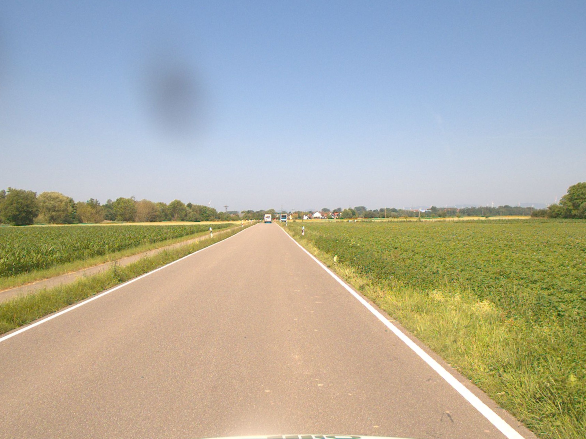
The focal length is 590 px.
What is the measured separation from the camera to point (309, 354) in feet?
22.2

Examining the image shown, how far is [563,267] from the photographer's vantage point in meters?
17.7

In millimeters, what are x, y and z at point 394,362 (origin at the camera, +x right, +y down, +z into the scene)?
(1082, 1461, 6360)

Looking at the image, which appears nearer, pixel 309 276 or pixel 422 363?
pixel 422 363

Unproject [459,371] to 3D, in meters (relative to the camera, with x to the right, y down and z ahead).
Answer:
(1.70, 1.49, 6.12)

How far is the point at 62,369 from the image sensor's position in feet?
20.6

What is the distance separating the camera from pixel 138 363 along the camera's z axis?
650cm

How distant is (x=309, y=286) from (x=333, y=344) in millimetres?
6280

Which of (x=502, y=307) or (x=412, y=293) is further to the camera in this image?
(x=412, y=293)

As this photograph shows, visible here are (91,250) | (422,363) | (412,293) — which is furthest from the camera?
(91,250)

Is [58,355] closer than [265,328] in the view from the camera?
Yes

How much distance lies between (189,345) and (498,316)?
14.0 feet

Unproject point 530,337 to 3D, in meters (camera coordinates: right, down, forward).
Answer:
(2.44, 1.16, 6.13)

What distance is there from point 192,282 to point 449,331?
856cm

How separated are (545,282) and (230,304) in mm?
7222

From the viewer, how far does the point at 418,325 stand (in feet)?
27.2

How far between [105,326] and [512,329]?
5.79 m

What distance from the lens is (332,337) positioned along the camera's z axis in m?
7.70

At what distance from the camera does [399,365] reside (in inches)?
248

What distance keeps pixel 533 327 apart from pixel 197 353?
4.04 meters

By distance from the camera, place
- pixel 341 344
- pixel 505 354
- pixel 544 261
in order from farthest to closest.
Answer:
1. pixel 544 261
2. pixel 341 344
3. pixel 505 354

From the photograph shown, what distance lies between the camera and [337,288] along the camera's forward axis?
13.3 metres

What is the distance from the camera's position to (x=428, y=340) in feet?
24.9
